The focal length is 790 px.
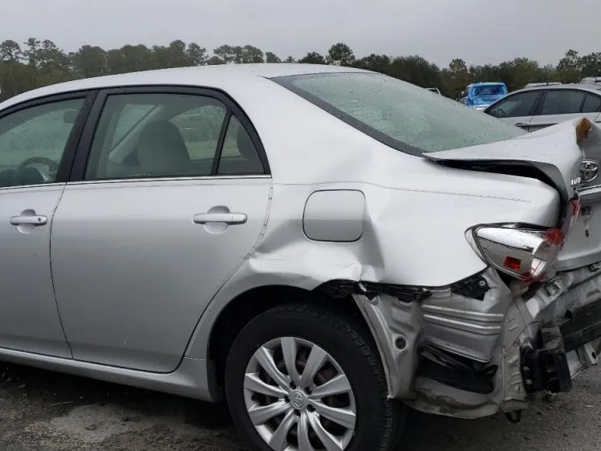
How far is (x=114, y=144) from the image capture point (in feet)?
12.1

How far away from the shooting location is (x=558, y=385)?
2.77m

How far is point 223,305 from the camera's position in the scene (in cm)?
317

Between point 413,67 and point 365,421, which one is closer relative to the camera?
point 365,421

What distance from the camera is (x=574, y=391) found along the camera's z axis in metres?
4.11

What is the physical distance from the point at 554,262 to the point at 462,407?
0.59 m

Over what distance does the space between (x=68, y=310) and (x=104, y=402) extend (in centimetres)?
69

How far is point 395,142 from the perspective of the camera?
3104 mm

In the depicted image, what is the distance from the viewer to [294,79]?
3520 millimetres

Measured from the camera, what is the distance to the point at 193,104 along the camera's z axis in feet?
11.5

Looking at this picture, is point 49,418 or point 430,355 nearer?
point 430,355

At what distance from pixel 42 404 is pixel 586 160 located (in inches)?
112

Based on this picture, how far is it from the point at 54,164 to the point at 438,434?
2.21 meters

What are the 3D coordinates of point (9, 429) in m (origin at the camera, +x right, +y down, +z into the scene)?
(-1.41, 0.99, 3.71)

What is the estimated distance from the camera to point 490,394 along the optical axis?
2757 mm

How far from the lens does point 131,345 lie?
3.48 metres

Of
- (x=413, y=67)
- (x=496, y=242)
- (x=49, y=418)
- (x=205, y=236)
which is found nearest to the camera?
(x=496, y=242)

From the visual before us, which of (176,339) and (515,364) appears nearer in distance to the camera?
(515,364)

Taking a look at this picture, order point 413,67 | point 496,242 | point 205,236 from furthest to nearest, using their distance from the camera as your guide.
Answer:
point 413,67 → point 205,236 → point 496,242

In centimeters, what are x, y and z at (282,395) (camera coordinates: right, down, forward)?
(-7, 66, 307)

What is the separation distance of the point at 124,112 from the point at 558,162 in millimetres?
1942

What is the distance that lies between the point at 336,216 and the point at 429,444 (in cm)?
123

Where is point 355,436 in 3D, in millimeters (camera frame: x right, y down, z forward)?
(200, 777, 2929)
